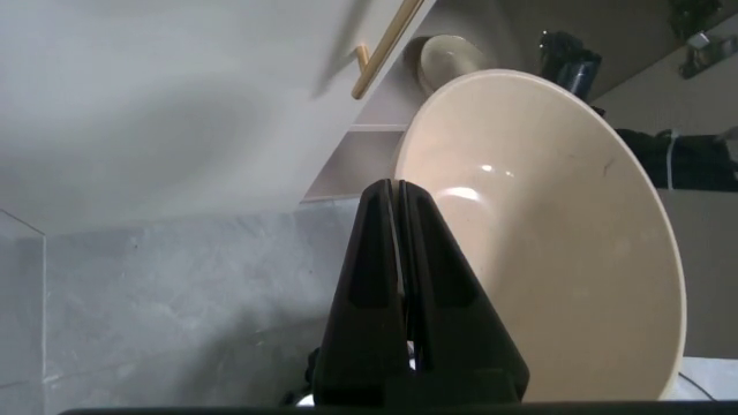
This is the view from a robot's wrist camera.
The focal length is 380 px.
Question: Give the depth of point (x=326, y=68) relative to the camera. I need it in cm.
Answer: Approx. 32.5 cm.

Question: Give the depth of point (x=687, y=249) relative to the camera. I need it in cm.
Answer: Approx. 47.8 cm.

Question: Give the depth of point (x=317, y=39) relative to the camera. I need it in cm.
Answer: Approx. 28.9 cm.

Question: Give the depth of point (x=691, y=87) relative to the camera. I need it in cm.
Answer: Approx. 43.9 cm.

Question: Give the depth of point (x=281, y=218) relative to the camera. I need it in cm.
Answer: Approx. 81.1 cm.

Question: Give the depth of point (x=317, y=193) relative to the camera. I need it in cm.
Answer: Approx. 73.4 cm.

